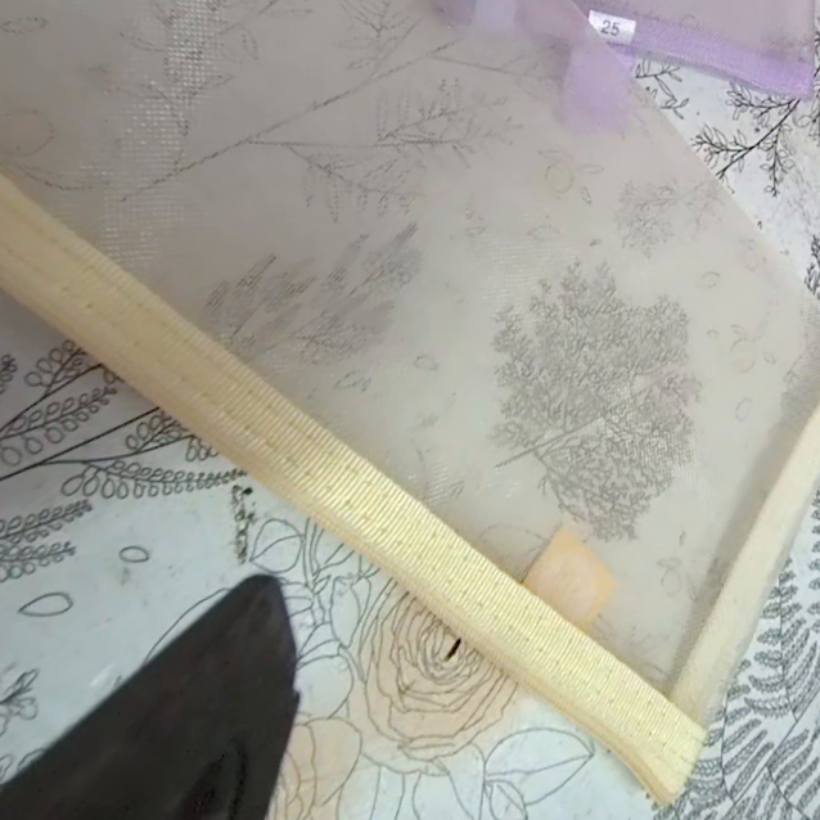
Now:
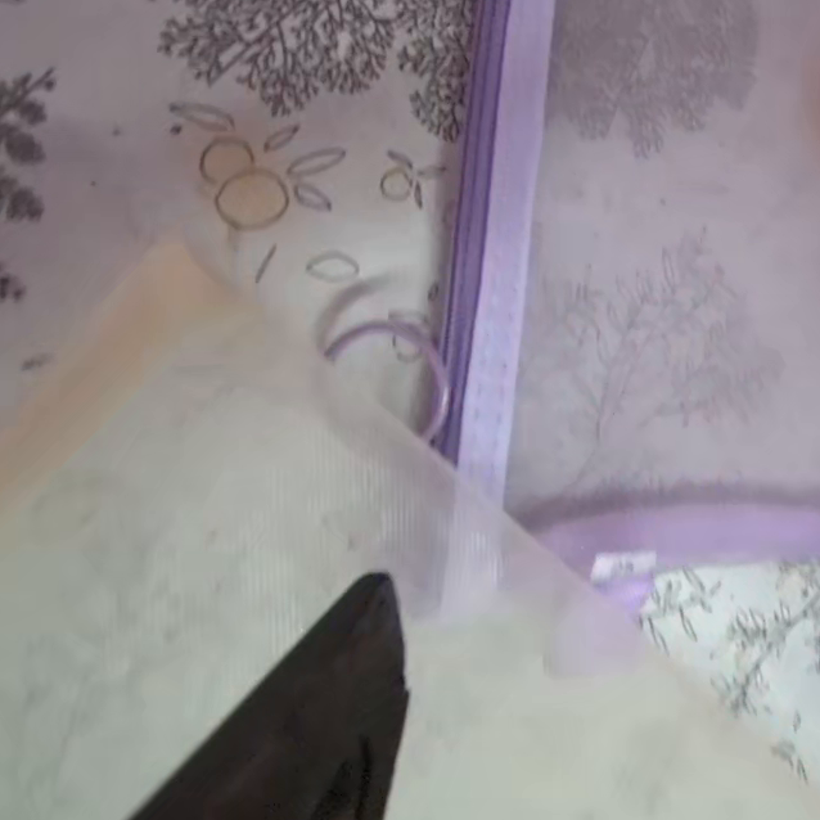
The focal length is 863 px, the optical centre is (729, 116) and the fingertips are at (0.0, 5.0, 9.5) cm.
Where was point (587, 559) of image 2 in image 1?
[584, 10]
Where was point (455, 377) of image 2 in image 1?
out of view
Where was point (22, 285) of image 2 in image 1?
out of view
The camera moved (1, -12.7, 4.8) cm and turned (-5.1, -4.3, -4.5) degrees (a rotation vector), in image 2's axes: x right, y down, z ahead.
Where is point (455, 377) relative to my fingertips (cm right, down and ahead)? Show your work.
Same point in image 1: out of view, so can't triangulate
Depth ≈ 16.8 cm
Right of the camera ≈ -5.3 cm
Down from the camera ≈ 4.7 cm
Offset = (right, down, depth) − fingertips = (-5.3, 4.7, 16.8) − (0.0, 5.0, 9.5) = (-5.3, -0.3, 7.3) cm
Between the fingers? no
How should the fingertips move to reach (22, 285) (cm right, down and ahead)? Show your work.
Same point in image 1: out of view, so can't triangulate
Depth ≈ 13.4 cm
Right of the camera ≈ -11.0 cm
Down from the camera ≈ 2.4 cm
Offset = (right, down, depth) − fingertips = (-11.0, 2.4, 13.4) − (0.0, 5.0, 9.5) = (-11.0, -2.6, 3.9) cm
Between the fingers? no
